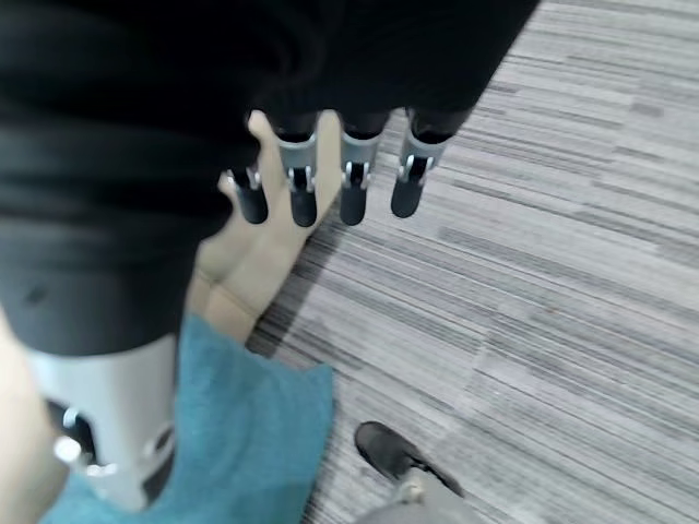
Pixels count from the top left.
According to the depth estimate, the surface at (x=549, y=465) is 520 millimetres from the camera.
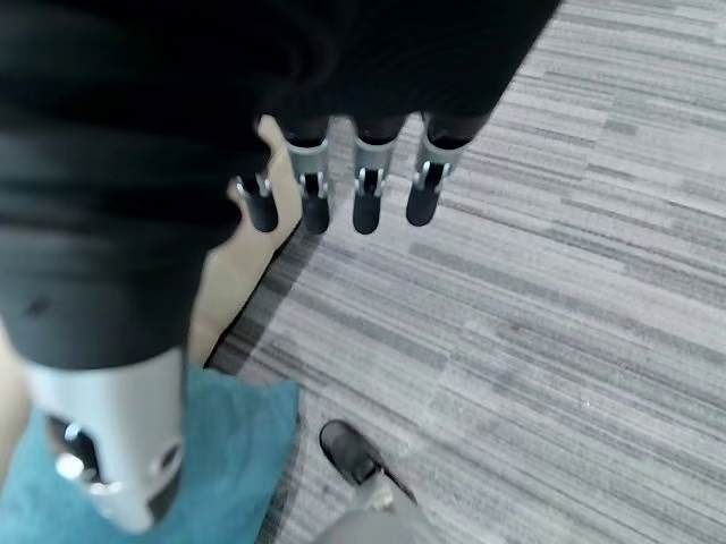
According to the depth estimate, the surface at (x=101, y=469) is 62 millimetres from the camera.
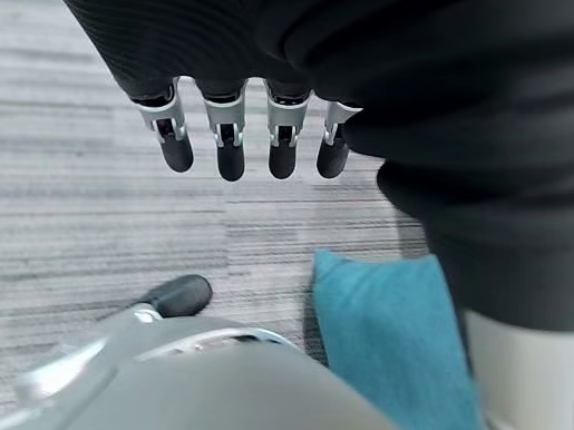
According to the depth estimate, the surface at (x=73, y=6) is 78 millimetres from the camera.
